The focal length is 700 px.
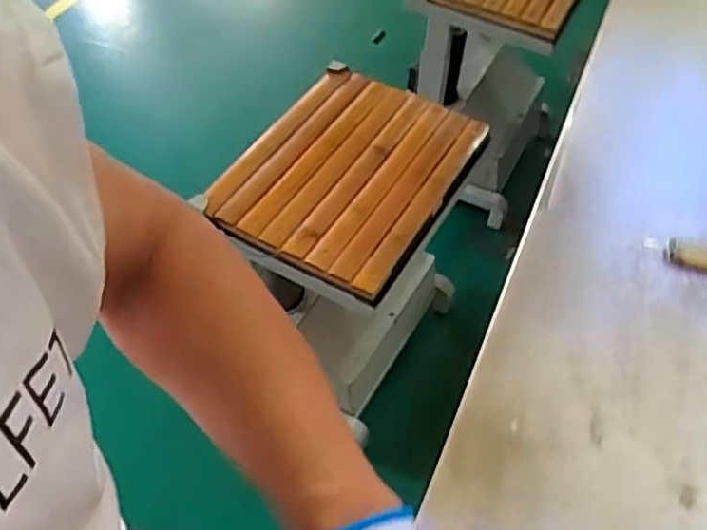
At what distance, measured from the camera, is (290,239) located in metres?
0.911

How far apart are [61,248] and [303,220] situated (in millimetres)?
639

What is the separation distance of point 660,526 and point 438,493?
0.141 meters

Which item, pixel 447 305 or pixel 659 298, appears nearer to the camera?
pixel 659 298

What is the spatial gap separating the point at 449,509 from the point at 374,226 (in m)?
0.547

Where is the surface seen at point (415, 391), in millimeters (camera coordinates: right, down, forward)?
(135, 275, 1517)

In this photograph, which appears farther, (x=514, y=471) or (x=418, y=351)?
(x=418, y=351)

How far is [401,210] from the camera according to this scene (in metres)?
0.961

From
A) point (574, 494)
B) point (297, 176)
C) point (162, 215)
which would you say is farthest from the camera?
point (297, 176)

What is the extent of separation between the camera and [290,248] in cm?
90.9

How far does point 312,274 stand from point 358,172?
7.59 inches

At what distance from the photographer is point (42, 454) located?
0.288 meters

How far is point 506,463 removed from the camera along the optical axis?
1.511 ft

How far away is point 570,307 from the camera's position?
1.755 ft

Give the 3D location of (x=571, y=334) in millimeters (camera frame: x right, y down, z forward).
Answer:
(163, 52, 519)

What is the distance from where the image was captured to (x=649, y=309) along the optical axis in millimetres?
541

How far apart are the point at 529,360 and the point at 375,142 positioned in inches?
22.47

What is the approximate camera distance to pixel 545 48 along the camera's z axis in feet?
4.211

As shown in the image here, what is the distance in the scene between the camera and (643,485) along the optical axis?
45.0 cm

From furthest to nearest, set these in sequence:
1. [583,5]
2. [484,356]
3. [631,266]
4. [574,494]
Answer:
[583,5]
[631,266]
[484,356]
[574,494]

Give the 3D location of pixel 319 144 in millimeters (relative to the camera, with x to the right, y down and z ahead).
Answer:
(-49, -176, 1029)

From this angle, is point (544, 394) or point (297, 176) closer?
point (544, 394)

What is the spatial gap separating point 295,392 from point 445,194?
24.80 inches
